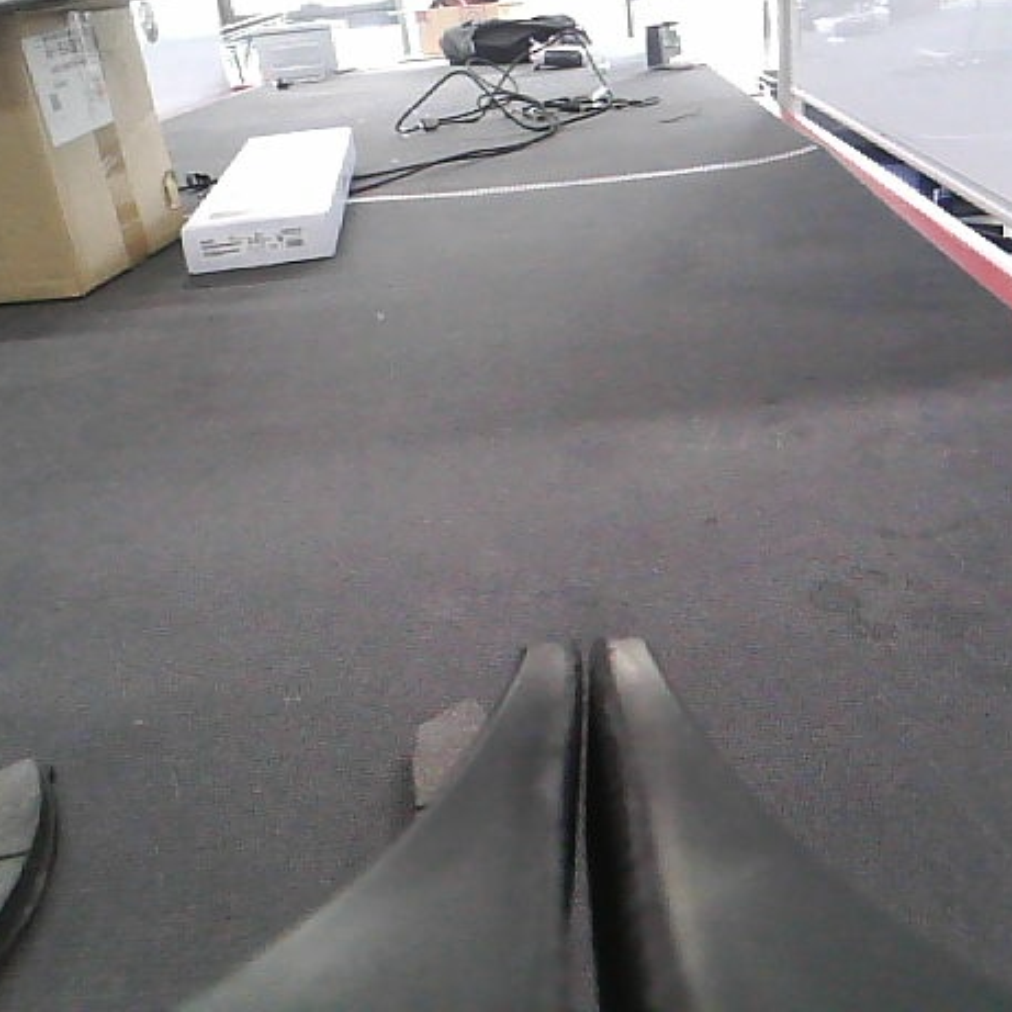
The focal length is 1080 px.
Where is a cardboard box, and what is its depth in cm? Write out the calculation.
Position in the image: (27, 183)
Edge pixels: (13, 13), (33, 298)
Apparent size = sqrt((33 - 13)^2 + (298 - 13)^2) = 286 px
Real size ≈ 24.6 cm
Distance = focal length * real size / apparent size = 1080 * 24.6 / 286 = 92.9 cm
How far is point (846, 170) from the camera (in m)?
1.199
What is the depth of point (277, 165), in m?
1.300
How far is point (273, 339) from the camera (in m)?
0.848
